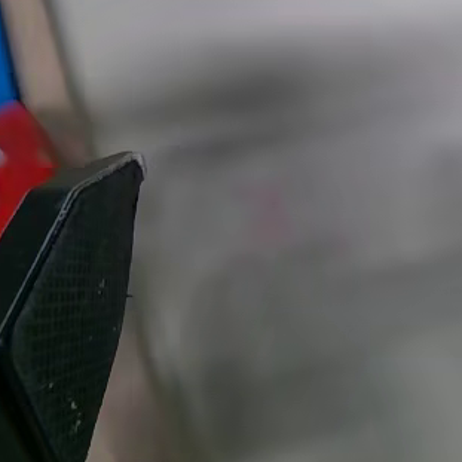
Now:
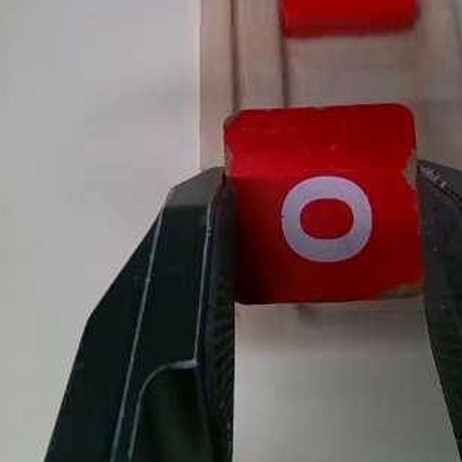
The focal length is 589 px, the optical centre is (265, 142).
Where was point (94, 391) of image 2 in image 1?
on the gripper
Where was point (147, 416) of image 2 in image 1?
on the gripper
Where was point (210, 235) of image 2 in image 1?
on the gripper
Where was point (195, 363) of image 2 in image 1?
on the gripper
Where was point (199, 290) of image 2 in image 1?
on the gripper
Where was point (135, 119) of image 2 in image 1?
out of view
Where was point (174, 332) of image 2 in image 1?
on the gripper
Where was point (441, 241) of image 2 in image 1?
on the gripper
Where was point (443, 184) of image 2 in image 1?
on the gripper
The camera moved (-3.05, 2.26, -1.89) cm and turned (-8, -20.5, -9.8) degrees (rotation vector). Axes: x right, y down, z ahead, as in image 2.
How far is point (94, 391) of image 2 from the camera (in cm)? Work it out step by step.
Same point in image 1: it moves with the camera, so can't triangulate
Depth by eye ≈ 5.8 cm
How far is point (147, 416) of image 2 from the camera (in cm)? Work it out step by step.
Same point in image 1: it moves with the camera, so can't triangulate
Depth by eye ≈ 5.8 cm
